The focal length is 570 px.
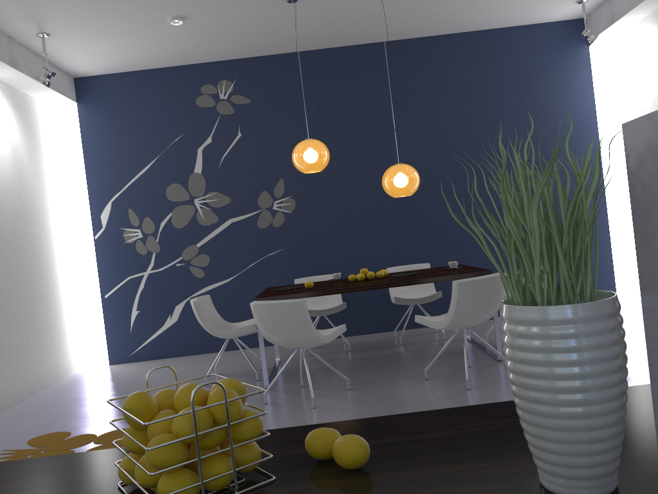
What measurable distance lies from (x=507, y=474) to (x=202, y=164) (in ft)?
21.3

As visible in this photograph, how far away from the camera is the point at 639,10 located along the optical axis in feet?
19.6

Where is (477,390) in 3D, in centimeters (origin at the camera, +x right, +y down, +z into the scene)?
(107, 103, 412)

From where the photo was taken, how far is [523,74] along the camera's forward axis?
691 cm

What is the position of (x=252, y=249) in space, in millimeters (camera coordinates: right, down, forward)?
(-932, 35, 6914)

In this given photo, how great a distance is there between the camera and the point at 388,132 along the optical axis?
691 cm

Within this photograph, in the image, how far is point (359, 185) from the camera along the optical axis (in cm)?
691

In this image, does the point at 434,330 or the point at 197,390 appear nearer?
the point at 197,390

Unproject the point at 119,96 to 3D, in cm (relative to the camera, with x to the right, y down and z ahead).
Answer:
(-253, -181, 688)

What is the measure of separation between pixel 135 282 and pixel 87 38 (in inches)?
109

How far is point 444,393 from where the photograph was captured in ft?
13.5

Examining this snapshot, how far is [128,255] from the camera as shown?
691 centimetres

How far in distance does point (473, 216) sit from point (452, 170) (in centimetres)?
640

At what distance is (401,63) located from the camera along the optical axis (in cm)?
689

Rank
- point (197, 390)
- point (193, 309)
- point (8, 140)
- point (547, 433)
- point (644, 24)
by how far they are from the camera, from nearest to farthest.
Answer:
1. point (547, 433)
2. point (197, 390)
3. point (193, 309)
4. point (8, 140)
5. point (644, 24)

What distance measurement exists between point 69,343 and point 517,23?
649 cm

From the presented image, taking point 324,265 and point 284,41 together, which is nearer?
point 284,41

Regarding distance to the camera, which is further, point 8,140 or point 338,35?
point 338,35

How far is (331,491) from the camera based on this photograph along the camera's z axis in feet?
2.66

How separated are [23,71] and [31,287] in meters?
2.18

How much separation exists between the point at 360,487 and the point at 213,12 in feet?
17.9

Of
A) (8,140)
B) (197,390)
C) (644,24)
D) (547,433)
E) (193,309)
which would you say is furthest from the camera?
(644,24)

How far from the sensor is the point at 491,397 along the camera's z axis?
3904 mm
